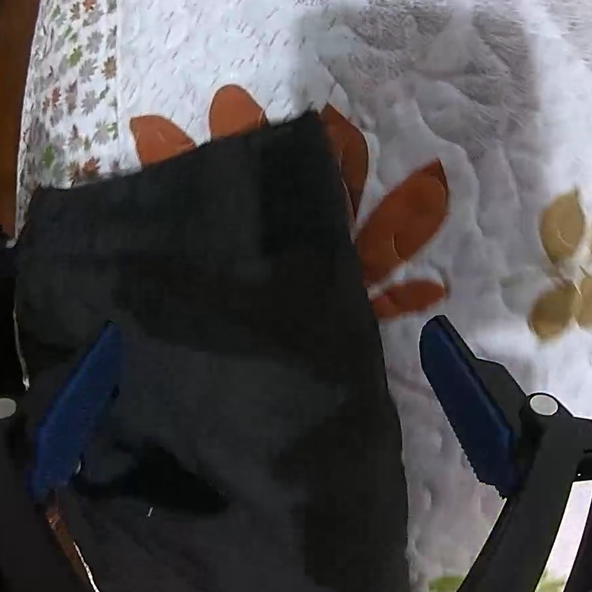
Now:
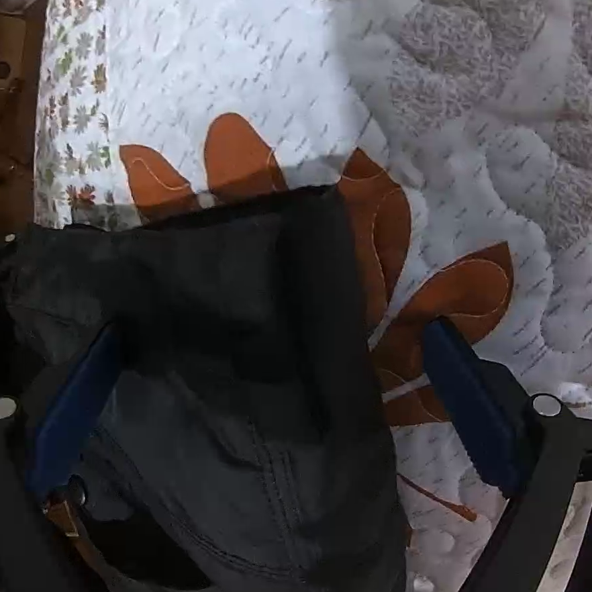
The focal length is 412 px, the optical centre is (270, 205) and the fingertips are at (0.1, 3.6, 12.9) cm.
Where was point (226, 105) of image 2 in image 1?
[227, 79]
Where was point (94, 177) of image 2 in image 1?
[100, 150]
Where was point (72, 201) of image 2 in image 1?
[74, 175]
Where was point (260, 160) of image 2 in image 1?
[254, 117]
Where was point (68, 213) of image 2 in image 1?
[69, 185]
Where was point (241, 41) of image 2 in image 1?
[239, 34]
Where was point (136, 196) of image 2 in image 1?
[144, 158]
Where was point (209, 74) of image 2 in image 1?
[213, 57]
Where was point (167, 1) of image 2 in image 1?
[177, 4]
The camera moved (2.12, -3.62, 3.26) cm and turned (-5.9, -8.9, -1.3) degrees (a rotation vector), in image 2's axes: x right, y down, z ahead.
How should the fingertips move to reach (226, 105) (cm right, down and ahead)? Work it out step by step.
In image 1: (227, 79)
Lens distortion: small
With the camera's turn undone = (227, 79) rotated by (5.9, 8.9, 1.3) degrees = (294, 31)
Shift in y = 31 - 105 = -74 px
Pixels from centre = 31 - 205 = -174 px
Depth = (focal length × move down - pixels from centre × move ahead) / shift = (412 × (-3.62) - (-174) × 3.26) / (-74) = (-1491.44 - (-567.24)) / (-74) = -924.2 / (-74) = 12.5 cm
Right of the camera = (x - centre x) × depth / focal length = (226 - 270) × 12.5 / 412 = -1.3 cm
Down from the camera = (y - centre y) × depth / focal length = (105 - 205) × 12.5 / 412 = -3.0 cm
From the fingertips = (right, down, depth) - fingertips = (-1.3, -3.0, 12.5) - (0.1, 3.6, 12.9) = (-1.4, -6.6, -0.4) cm
Between the fingers? no
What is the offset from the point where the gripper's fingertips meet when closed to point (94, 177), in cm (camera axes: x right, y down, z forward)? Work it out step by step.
In image 1: (100, 150)
Lens distortion: significant, but it mostly cancels in the depth
With the camera's turn undone = (100, 150) rotated by (5.9, 8.9, 1.3) degrees = (170, 107)
Shift in x = 170 - 94 = 76 px
Pixels from centre = 170 - 270 = -100 px
Depth = (focal length × move right - pixels from centre × move ahead) / shift = (412 × 2.12 - (-100) × 3.26) / 76 = (873.44 - (-326)) / 76 = 1199.44 / 76 = 15.8 cm
Right of the camera ≈ -7.3 cm
Down from the camera ≈ -1.2 cm
From the fingertips = (right, down, depth) - fingertips = (-7.3, -1.2, 15.8) - (0.1, 3.6, 12.9) = (-7.4, -4.8, 2.9) cm
Between the fingers? no
